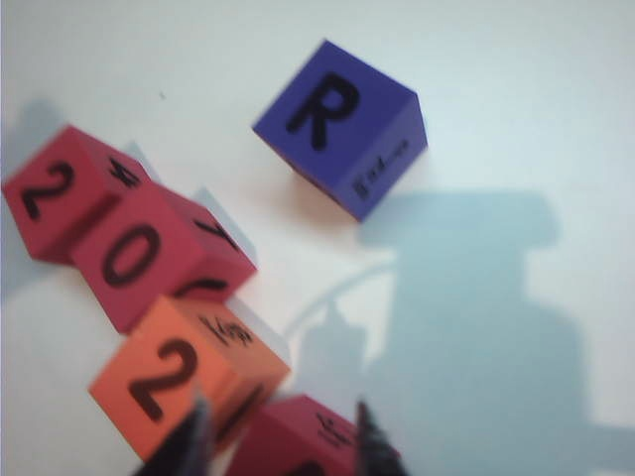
In the image, is the red foam cube near (x=77, y=178) up or down from the orange block near (x=190, y=347)?
Answer:
up
left or right: which way does the purple cube near (x=344, y=124) go to reach the red foam cube near (x=77, y=178)?
Answer:
left
I need the image direction: is the orange block near (x=190, y=347) up or down from the purple cube near (x=344, y=124) in this shot?
Answer:
down
Is the purple cube near (x=344, y=124) broader than 14 cm? Yes or no?
Answer:
no
In this wrist-camera shot, is the red foam cube near (x=77, y=178) to the right or the left of the orange block near (x=190, y=347)?
Answer:
left
